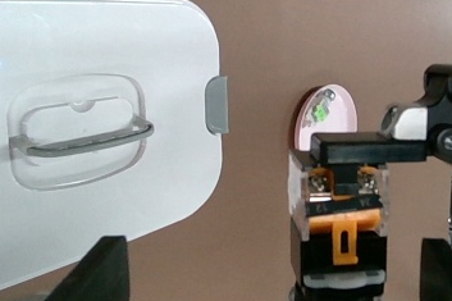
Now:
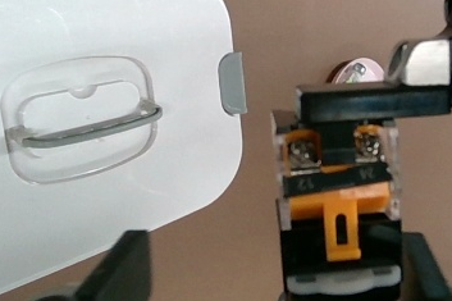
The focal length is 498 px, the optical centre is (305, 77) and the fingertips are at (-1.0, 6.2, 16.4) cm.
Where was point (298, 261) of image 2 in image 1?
[313, 264]
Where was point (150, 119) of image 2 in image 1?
[143, 135]
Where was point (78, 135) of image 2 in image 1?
[78, 146]
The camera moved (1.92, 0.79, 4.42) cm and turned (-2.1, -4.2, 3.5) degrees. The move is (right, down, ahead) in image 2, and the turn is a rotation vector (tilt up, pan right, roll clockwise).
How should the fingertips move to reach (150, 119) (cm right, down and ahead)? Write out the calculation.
Same point in image 1: (143, 135)
Lens distortion: small
With the camera's turn undone = (143, 135) rotated by (2.1, 4.2, -3.5) degrees = (186, 124)
Disparity in x = 186 - 150 = 36 px
Pixels from centre = 186 - 305 = -119 px
Depth = (focal length · move right - pixels from centre · move ahead) / disparity = (498 · 1.92 - (-119) · 4.42) / 36 = (956.16 - (-525.98)) / 36 = 1482.14 / 36 = 41.2 cm
Right of the camera = (x - centre x) · depth / focal length = (150 - 305) · 41.2 / 498 = -12.8 cm
Down from the camera = (y - centre y) · depth / focal length = (119 - 77) · 41.2 / 498 = 3.5 cm
From the fingertips = (right, down, depth) - fingertips = (-12.8, 3.5, 41.2) - (-1.0, 6.2, 16.4) = (-11.8, -2.7, 24.8) cm
If I closed now, would that point be between the fingertips? no
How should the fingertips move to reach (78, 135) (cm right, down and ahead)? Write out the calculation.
Same point in image 1: (78, 146)
Lens distortion: small
With the camera's turn undone = (78, 146) rotated by (2.1, 4.2, -3.5) degrees = (126, 138)
Disparity in x = 126 - 78 = 48 px
Pixels from centre = 126 - 305 = -179 px
Depth = (focal length · move right - pixels from centre · move ahead) / disparity = (498 · 1.92 - (-179) · 4.42) / 48 = (956.16 - (-791.18)) / 48 = 1747.34 / 48 = 36.4 cm
Right of the camera = (x - centre x) · depth / focal length = (78 - 305) · 36.4 / 498 = -16.6 cm
Down from the camera = (y - centre y) · depth / focal length = (135 - 77) · 36.4 / 498 = 4.2 cm
From the fingertips = (right, down, depth) - fingertips = (-16.6, 4.2, 36.4) - (-1.0, 6.2, 16.4) = (-15.6, -2.0, 20.0) cm
If I closed now, would that point be between the fingertips? no
